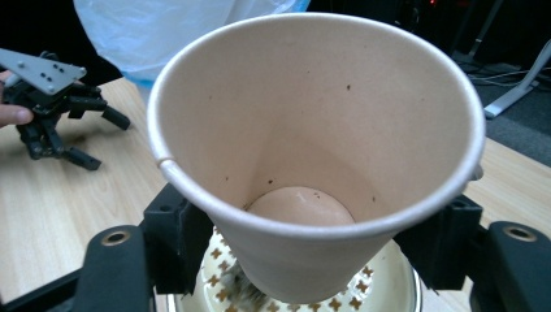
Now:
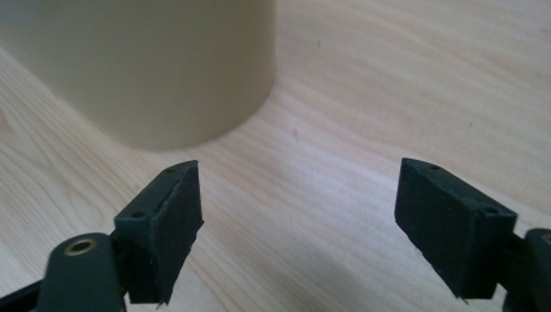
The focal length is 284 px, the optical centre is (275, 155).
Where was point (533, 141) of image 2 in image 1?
out of view
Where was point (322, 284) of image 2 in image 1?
out of view
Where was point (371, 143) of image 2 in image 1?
out of view
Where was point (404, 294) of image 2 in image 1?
out of view
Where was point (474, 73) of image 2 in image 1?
out of view
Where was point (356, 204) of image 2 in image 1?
out of view
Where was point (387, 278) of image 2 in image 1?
out of view
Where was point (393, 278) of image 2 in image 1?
out of view
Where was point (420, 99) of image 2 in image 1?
out of view
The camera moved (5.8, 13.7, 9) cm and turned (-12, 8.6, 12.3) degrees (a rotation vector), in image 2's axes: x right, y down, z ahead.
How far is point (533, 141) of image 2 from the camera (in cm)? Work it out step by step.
Match in image 1: out of view, so can't triangulate
Depth by eye ≈ 16.2 cm
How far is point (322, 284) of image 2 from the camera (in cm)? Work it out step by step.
Match in image 1: out of view, so can't triangulate
Depth by eye ≈ 12.7 cm
